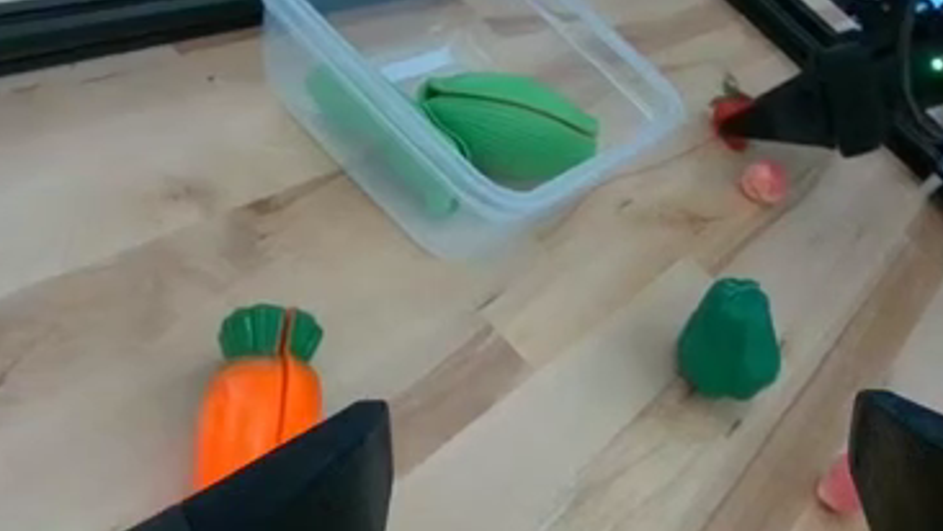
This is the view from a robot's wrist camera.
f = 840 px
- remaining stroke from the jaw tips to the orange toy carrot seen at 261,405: 13.5 cm
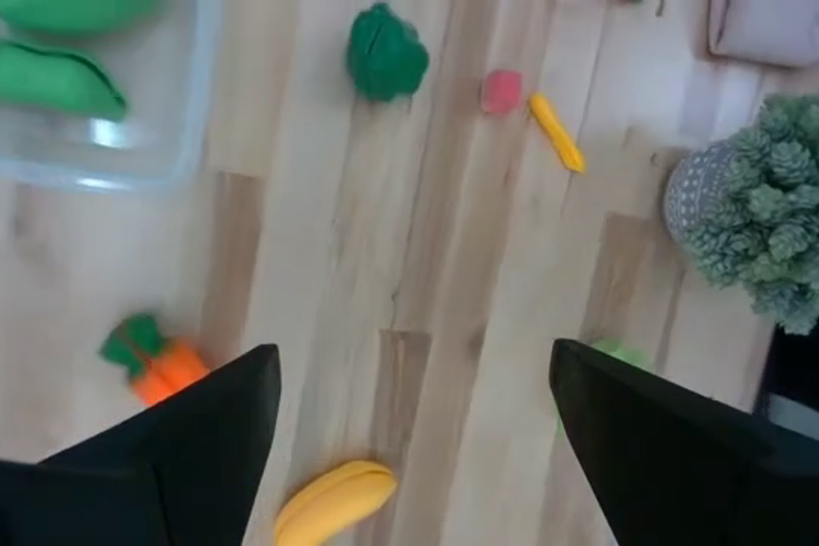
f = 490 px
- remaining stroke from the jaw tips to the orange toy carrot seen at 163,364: 14.0 cm
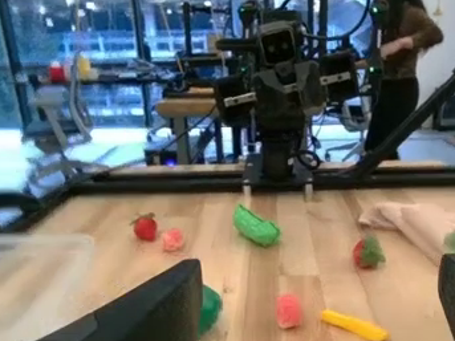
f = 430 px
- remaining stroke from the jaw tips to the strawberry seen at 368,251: 34.8 cm
